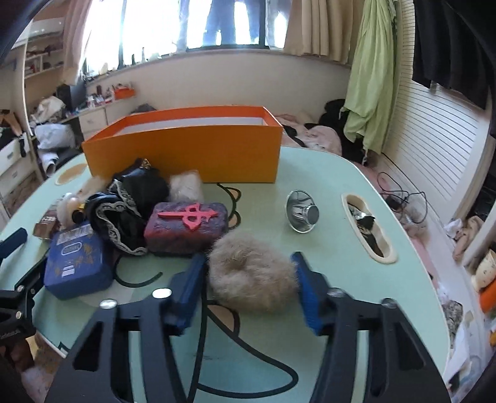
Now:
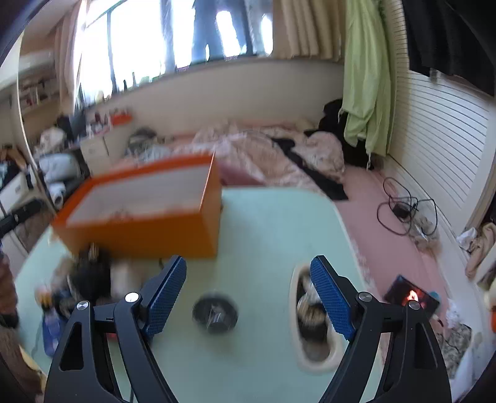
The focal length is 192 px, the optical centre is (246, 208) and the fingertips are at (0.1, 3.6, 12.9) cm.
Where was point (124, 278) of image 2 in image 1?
[194, 183]
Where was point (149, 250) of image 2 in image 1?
[207, 173]
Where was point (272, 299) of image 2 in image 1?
[331, 213]
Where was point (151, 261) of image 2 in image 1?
[208, 184]
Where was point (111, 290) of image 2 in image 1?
[172, 197]
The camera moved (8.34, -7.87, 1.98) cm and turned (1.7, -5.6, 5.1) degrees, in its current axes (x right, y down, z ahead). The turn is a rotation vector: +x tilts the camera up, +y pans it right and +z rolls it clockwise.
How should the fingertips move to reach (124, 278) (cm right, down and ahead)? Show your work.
Same point in image 1: (194, 183)
Lens distortion: too large to triangulate
Depth by eye ≈ 14.5 cm
Right of the camera ≈ -11.6 cm
Down from the camera ≈ 6.7 cm
Offset = (right, down, depth) − fingertips = (-11.6, 6.7, 14.5) − (0.1, 3.6, 12.9) = (-11.7, 3.1, 1.6) cm
Between the fingers? no
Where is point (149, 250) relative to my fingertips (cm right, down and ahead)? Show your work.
Same point in image 1: (207, 173)
Lens distortion: too large to triangulate
Depth by eye ≈ 17.7 cm
Right of the camera ≈ -10.0 cm
Down from the camera ≈ 4.3 cm
Offset = (right, down, depth) − fingertips = (-10.0, 4.3, 17.7) − (0.1, 3.6, 12.9) = (-10.1, 0.7, 4.8) cm
Between the fingers? no
